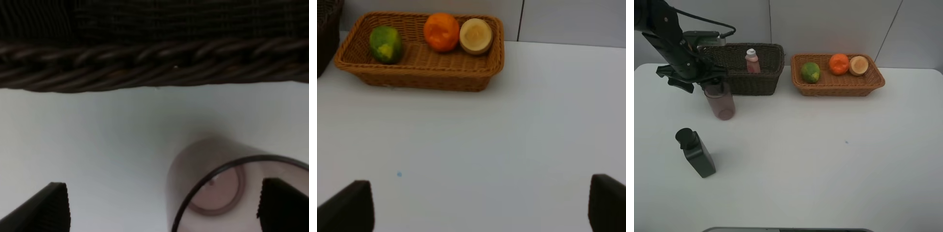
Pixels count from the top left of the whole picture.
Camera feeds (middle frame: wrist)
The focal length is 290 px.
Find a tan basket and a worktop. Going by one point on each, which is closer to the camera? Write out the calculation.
Tan basket: at (421, 77), depth ≈ 50.8 cm
Worktop: at (510, 145), depth ≈ 45.9 cm
Comparison: 45.9 < 50.8
Closer: worktop
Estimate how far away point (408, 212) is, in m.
0.386
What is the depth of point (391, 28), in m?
0.558
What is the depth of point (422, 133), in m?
0.475
